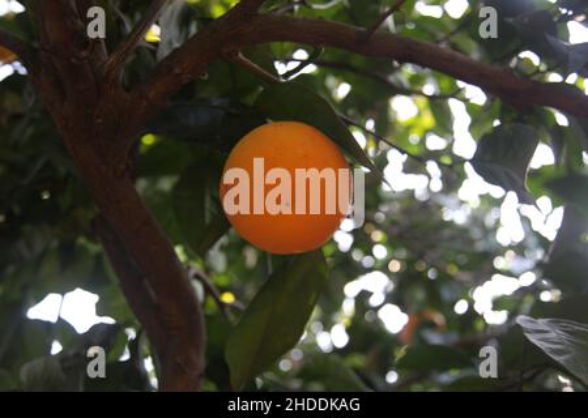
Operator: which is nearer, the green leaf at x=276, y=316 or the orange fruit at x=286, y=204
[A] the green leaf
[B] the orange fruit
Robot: B
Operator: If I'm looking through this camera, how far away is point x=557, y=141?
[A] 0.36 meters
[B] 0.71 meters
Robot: B
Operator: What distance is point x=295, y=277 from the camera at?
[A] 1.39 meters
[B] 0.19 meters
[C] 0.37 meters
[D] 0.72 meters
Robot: D
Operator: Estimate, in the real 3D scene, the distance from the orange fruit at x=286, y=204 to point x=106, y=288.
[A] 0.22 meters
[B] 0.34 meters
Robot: B
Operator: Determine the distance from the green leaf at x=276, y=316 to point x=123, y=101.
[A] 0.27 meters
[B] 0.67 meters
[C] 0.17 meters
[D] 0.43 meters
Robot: C
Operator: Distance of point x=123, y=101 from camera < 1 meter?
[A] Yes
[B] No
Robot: A
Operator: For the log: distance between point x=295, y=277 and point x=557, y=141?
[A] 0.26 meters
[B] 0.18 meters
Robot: B
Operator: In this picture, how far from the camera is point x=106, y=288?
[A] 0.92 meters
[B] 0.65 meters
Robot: A
